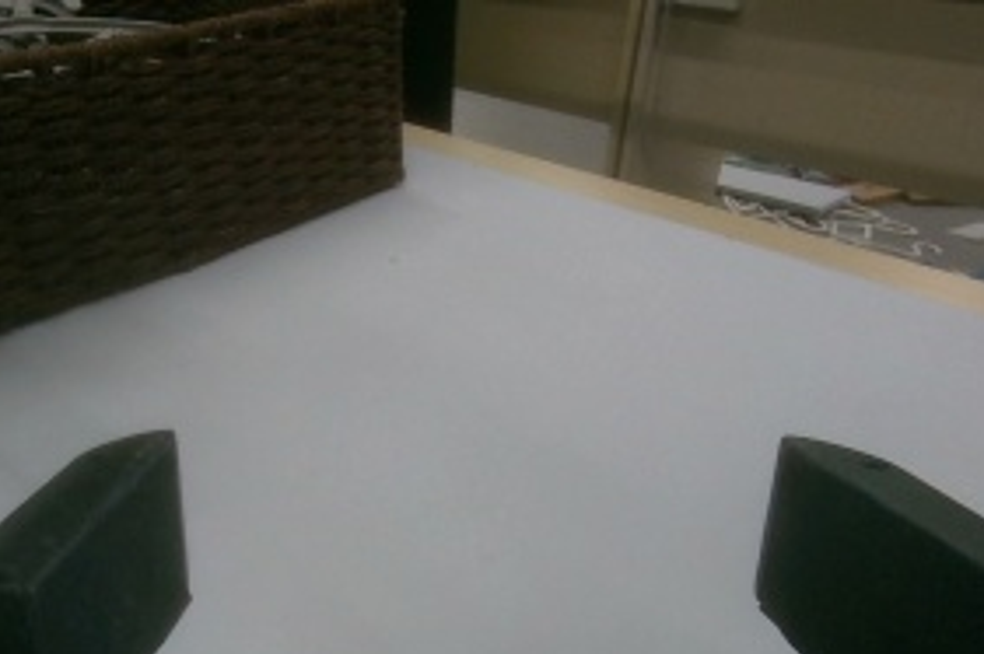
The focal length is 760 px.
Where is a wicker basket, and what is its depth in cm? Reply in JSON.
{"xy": [173, 138], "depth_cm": 39.3}
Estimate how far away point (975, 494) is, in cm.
27.0
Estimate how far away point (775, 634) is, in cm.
22.5
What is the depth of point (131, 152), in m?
0.379
